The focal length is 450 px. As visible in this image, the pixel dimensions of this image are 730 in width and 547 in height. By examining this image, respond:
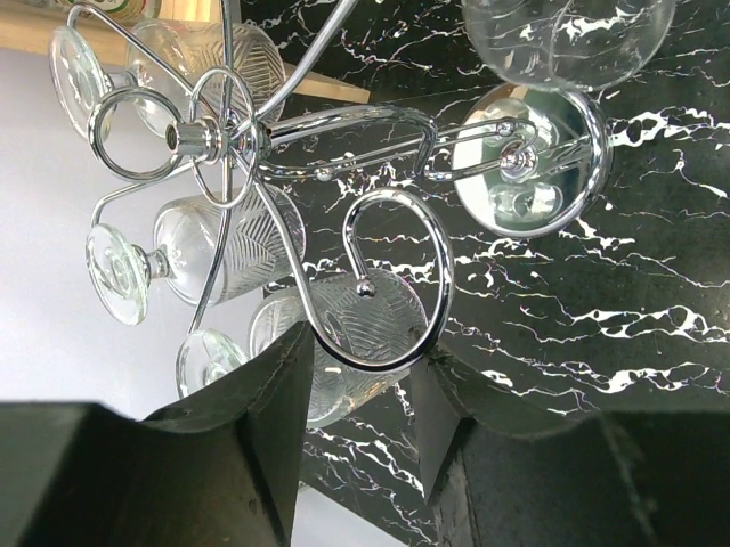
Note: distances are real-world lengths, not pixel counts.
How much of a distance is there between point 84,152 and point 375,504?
60.7 centimetres

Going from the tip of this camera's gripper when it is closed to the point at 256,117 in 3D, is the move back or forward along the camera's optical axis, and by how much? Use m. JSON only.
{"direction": "forward", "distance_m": 0.019}

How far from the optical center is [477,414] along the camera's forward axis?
7.6cm

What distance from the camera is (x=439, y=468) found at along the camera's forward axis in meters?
0.101

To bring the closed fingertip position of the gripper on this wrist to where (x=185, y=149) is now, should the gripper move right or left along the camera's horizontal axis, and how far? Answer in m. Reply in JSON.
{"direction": "left", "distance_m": 0.067}

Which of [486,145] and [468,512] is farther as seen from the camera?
[486,145]

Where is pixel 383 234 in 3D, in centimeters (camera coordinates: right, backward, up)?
(2.1, -54.9, 5.4)

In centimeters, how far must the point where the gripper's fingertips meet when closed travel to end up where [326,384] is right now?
6.6

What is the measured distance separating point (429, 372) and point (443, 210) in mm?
391

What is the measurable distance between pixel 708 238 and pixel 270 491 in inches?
15.13

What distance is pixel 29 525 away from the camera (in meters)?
0.030

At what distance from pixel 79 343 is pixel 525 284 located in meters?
0.520

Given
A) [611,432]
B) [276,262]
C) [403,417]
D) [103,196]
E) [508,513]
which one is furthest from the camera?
[403,417]

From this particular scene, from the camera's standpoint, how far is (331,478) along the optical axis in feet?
2.328

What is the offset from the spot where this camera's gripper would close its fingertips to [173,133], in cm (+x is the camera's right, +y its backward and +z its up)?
(-7.1, -1.9, 7.4)

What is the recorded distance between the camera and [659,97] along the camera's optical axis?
1.124ft

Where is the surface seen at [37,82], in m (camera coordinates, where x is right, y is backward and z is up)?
(-0.355, -0.473, 0.210)

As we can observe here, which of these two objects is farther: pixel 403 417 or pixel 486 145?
pixel 403 417

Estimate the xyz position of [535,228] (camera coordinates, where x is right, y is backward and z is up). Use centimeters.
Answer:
(15.6, -40.9, 4.5)

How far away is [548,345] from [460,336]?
9.8 cm

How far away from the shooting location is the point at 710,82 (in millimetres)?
322

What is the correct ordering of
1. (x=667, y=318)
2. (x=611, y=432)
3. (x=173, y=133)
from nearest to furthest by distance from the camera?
(x=611, y=432) → (x=173, y=133) → (x=667, y=318)

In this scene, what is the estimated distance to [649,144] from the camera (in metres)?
0.352

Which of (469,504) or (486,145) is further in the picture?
(486,145)

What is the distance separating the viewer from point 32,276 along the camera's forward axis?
1.613ft

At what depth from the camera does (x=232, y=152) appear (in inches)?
6.93

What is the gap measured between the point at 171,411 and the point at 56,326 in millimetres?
552
